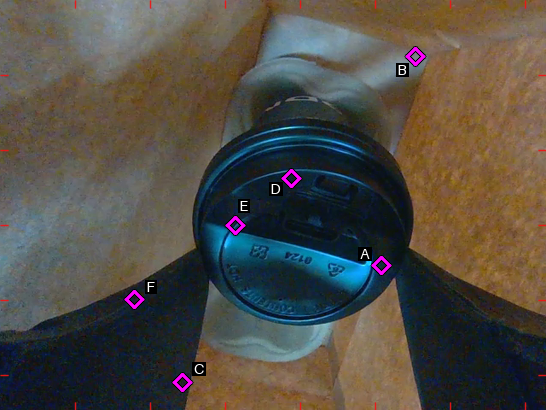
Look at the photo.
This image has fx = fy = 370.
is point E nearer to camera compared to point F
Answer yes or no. no
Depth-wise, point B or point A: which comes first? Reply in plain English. Between point A and point B, the nearer to the camera turns out to be point A.
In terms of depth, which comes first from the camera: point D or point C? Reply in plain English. Out of point D and point C, closest to the camera is point C.
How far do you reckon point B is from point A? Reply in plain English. Going straight from point B to point A covers 0.164 m.
